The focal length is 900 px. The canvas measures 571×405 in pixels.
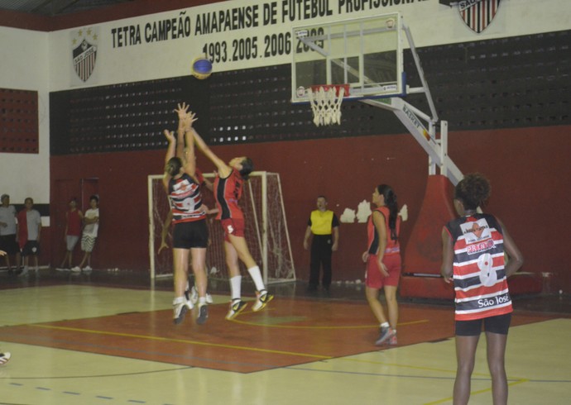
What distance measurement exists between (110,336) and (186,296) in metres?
2.31

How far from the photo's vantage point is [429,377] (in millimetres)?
9227

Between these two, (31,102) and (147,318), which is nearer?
(147,318)

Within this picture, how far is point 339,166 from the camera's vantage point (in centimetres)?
2103

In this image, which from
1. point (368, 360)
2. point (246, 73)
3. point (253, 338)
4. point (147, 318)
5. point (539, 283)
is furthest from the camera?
point (246, 73)

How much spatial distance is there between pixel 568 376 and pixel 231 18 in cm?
1564

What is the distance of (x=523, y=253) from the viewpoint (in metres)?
18.1

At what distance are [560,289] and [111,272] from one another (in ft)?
42.0

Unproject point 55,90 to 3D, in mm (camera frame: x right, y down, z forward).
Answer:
(-6929, -3371, 27031)

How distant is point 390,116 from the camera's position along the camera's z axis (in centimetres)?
2020

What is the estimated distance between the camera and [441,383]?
8914mm

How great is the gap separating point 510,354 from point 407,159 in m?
9.58

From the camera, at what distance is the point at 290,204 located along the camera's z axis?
21.9 m

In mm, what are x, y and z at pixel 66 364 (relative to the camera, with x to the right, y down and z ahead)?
(-2476, 1830, 10172)

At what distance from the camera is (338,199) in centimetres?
2106

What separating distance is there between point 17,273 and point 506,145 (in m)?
13.8

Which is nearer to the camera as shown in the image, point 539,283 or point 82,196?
point 539,283

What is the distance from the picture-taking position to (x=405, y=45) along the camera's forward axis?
1975cm

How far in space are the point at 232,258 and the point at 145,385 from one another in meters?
4.57

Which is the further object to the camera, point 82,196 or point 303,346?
point 82,196

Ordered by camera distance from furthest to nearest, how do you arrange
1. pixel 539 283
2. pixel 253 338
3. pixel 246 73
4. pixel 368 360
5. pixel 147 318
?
pixel 246 73 > pixel 539 283 > pixel 147 318 > pixel 253 338 > pixel 368 360

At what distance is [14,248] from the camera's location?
24.7 meters

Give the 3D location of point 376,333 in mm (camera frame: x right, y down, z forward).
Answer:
(1261, 1826, 12516)
